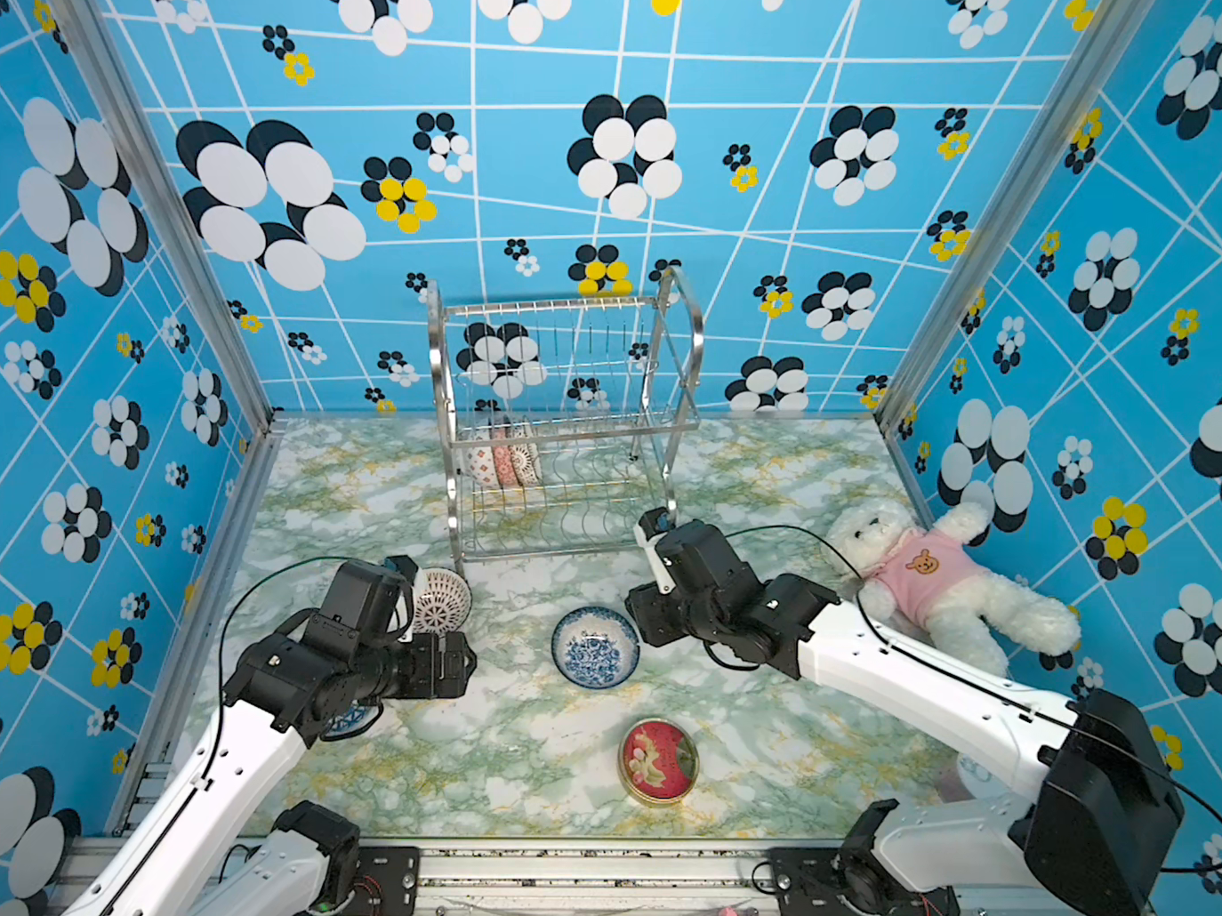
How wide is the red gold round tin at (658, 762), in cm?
10.7
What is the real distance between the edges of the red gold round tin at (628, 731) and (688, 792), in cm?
9.6
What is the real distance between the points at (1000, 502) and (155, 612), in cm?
126.2
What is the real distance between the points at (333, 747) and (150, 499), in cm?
42.8
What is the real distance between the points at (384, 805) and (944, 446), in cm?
102.4
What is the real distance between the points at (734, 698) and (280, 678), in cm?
62.2
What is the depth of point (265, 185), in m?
0.930
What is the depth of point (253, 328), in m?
1.118
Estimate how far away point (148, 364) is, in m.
0.918
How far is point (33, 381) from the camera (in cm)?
71.5
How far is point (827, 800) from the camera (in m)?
0.809
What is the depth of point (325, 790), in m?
0.819
